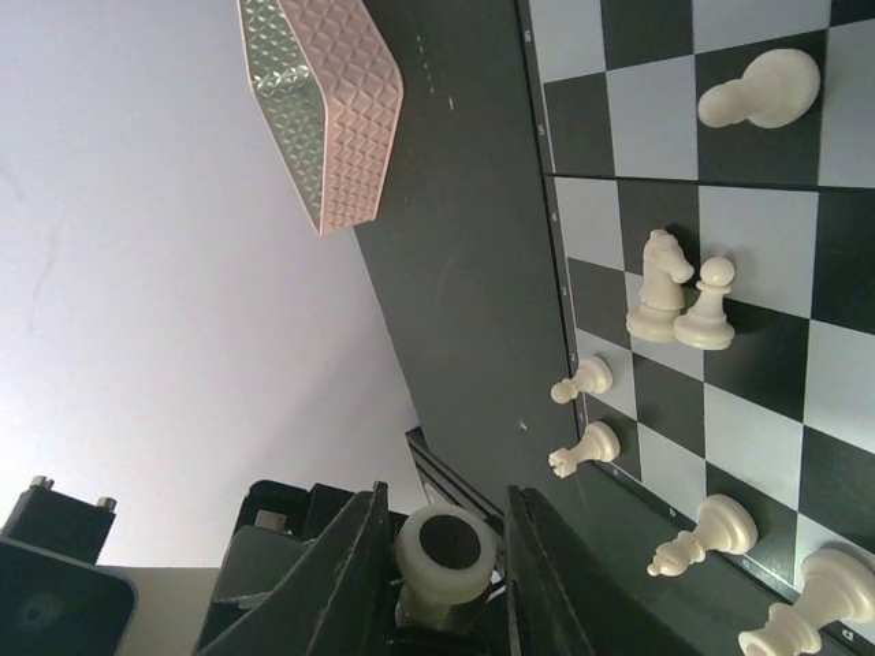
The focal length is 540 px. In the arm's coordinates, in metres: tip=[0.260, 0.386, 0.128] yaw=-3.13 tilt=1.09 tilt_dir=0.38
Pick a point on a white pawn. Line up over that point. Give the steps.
White pawn: at (703, 328)
Spot straight below the gripper: (447, 515)
Offset right in the image: about -0.019 m (measured parallel to the ground, though from here the point appears right of the landing spot)
Offset up in the image: about -0.013 m (measured parallel to the ground, though from here the point appears above the landing spot)
Image right, in the arm's axes = (cos(yaw), sin(yaw)) = (cos(-3.13), sin(-3.13)) = (-1.000, -0.012)
Image up, in the arm's axes = (-sin(yaw), cos(yaw)) = (0.012, -1.000)
Move = offset right * image right + offset up * image up = -0.019 * (-1.000, -0.012) + (-0.013) * (0.012, -1.000) = (0.019, 0.013) m
Goal = tip + move = (0.260, 0.386) + (0.019, 0.013) = (0.279, 0.399) m
Length of the move = sqrt(0.019^2 + 0.013^2) = 0.023 m
Lined up before the move (within 0.02 m)? 0.023 >= 0.02, so no
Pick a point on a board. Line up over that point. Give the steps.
Board: at (763, 422)
Spot straight below the gripper: (447, 515)
Offset right in the image: about 0.004 m
Offset up in the image: about -0.039 m (measured parallel to the ground, though from here the point appears above the landing spot)
Image right, in the arm's axes = (cos(yaw), sin(yaw)) = (cos(-3.13), sin(-3.13)) = (-1.000, -0.012)
Image up, in the arm's axes = (-sin(yaw), cos(yaw)) = (0.012, -1.000)
Move = offset right * image right + offset up * image up = 0.004 * (-1.000, -0.012) + (-0.039) * (0.012, -1.000) = (-0.004, 0.039) m
Goal = tip + move = (0.260, 0.386) + (-0.004, 0.039) = (0.256, 0.425) m
Length of the move = sqrt((-0.004)^2 + 0.039^2) = 0.039 m
Lined up before the move (within 0.02 m)? 0.039 >= 0.02, so no
